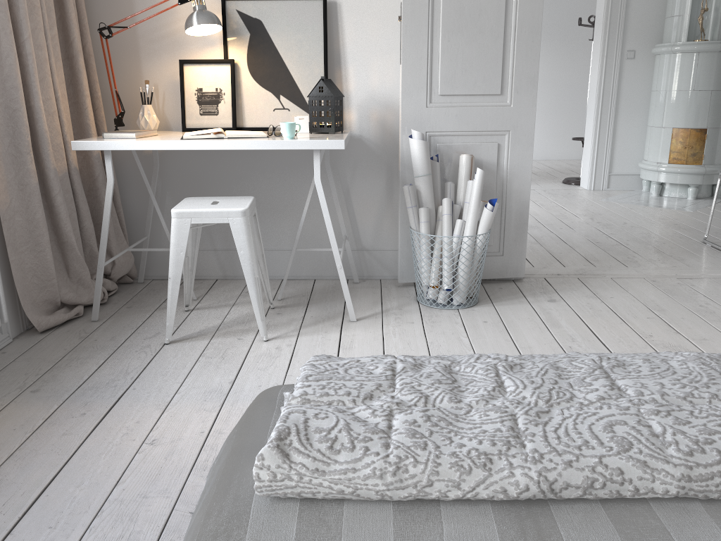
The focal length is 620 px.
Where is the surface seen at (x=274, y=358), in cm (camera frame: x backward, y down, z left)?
(-234, 34, 32)

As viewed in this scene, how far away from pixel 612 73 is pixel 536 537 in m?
6.10

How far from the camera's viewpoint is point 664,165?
222 inches

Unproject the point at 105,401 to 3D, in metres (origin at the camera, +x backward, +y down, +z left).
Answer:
(-2.02, 0.43, 0.82)

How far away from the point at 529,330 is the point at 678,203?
11.7 feet

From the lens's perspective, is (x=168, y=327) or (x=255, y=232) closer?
(x=168, y=327)

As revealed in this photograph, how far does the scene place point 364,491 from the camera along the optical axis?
646 mm

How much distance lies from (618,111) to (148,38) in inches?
181

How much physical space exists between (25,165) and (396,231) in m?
1.72

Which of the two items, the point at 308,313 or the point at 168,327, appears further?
the point at 308,313

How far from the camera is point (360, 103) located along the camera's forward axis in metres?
3.08

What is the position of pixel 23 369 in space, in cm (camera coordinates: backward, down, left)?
(-226, 37, 122)

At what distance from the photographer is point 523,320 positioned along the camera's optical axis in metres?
2.71

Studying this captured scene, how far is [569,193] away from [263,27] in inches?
156

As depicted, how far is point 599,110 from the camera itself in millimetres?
5982

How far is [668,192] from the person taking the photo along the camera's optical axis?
5.74 metres

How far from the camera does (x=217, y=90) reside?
117 inches

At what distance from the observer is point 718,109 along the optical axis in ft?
17.6

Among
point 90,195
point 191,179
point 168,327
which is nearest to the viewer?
point 168,327

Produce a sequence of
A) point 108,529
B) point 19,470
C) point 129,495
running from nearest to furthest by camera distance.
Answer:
point 108,529 < point 129,495 < point 19,470

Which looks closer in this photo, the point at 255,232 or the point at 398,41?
the point at 255,232

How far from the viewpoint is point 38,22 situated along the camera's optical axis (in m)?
2.52

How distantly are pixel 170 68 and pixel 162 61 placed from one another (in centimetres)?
5
